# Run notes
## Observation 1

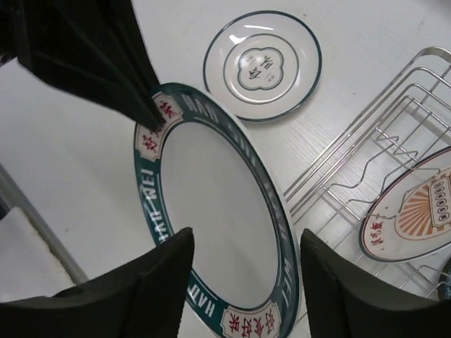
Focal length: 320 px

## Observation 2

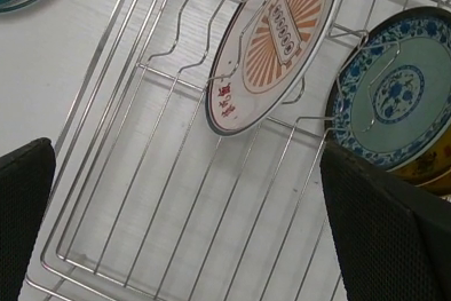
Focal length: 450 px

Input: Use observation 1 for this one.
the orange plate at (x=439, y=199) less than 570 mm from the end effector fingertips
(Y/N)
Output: Y
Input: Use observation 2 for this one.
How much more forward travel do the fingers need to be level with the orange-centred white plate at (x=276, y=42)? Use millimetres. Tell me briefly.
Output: 179 mm or so.
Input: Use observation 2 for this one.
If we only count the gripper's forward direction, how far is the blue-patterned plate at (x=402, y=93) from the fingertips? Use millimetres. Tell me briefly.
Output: Looks like 160 mm.
